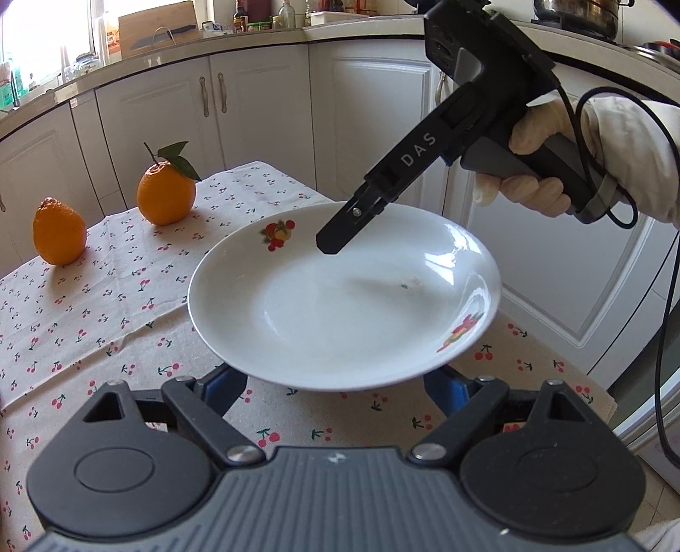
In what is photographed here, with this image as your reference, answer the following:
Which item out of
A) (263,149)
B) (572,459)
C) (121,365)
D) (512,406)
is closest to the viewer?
(572,459)

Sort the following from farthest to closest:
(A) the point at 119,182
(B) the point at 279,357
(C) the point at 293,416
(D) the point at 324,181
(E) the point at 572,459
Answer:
1. (D) the point at 324,181
2. (A) the point at 119,182
3. (C) the point at 293,416
4. (B) the point at 279,357
5. (E) the point at 572,459

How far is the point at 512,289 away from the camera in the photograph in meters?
0.756

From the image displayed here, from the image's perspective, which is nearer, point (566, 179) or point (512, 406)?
point (512, 406)

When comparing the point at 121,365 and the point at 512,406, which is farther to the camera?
the point at 121,365

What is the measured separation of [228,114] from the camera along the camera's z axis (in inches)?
36.38

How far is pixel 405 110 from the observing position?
0.759 meters

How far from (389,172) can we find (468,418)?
0.118 m

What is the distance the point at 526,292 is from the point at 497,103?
71.8 cm

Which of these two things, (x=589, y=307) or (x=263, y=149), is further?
(x=263, y=149)

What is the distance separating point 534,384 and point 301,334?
16.8 centimetres

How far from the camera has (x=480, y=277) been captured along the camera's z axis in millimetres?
162

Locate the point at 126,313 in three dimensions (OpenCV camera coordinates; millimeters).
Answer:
(-196, 26, 247)

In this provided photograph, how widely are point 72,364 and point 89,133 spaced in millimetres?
874

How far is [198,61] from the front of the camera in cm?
74.3

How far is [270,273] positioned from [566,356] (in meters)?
0.825

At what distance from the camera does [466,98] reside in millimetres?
132

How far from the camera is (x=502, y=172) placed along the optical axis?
0.177 metres

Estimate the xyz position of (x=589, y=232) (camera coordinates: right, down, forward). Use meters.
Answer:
(0.539, -0.115, 0.509)

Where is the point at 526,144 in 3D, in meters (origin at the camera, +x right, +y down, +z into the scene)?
(0.118, -0.088, 0.156)

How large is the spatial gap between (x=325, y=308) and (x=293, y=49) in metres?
1.128

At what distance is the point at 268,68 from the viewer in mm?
896

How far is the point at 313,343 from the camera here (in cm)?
16.2
